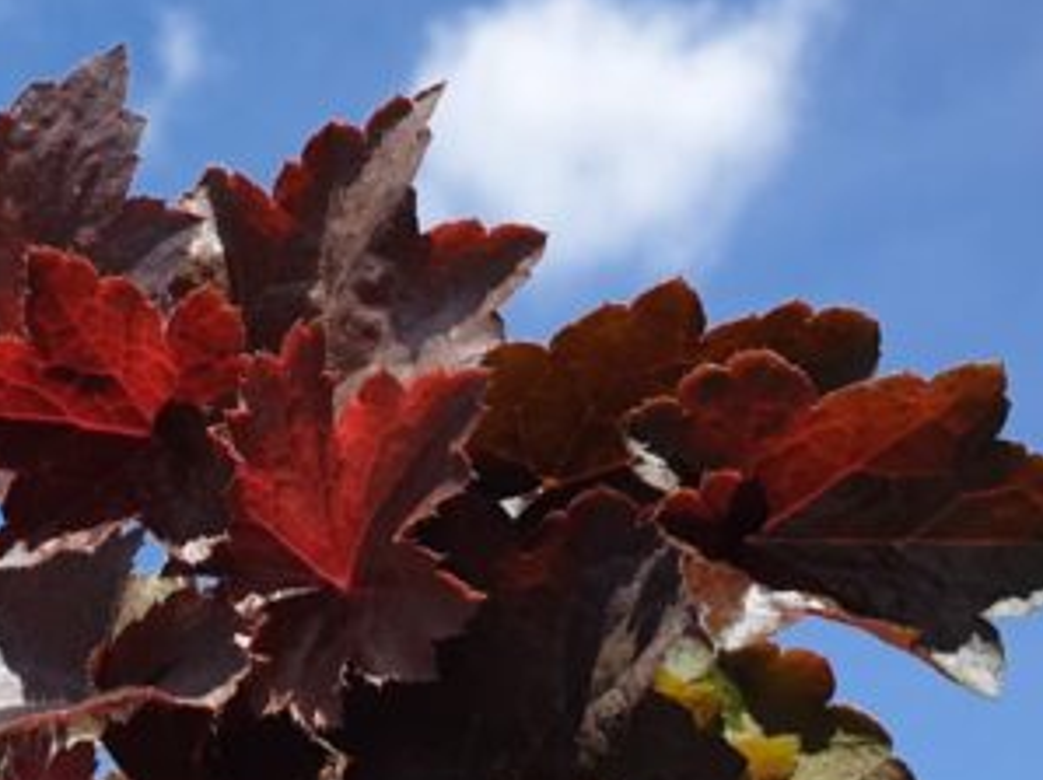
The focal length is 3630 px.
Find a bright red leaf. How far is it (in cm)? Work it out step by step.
Position in the image: (344, 522)
Edge pixels: (320, 334), (330, 718)
Span in the image = sqrt((330 - 320)**2 + (718 - 334)**2) = 384 px
Actual span ~ 4.5 cm
Distance from the camera = focal length * actual span / span in the image = 3630 * 4.5 / 384 = 42.5 cm
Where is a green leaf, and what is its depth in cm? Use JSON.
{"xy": [799, 743], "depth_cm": 47.5}
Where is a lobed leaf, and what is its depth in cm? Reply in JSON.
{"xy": [876, 501], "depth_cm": 45.7}
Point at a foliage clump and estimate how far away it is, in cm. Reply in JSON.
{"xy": [278, 739], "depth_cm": 44.3}
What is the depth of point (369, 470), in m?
0.426
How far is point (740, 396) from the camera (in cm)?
44.9
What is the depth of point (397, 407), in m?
0.421
